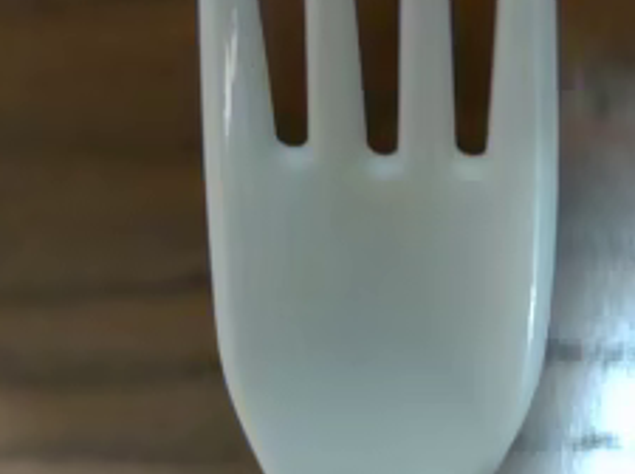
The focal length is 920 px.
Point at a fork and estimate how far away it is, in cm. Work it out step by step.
Position in the image: (382, 252)
Edges: (219, 328), (546, 319)
Apparent size = sqrt((546 - 219)^2 + (328 - 319)^2) = 327 px
Real size ≈ 2.8 cm
Distance from the camera = focal length * real size / apparent size = 920 * 2.8 / 327 = 7.9 cm
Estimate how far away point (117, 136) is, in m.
0.071
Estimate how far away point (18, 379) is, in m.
0.084
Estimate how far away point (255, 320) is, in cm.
7.8
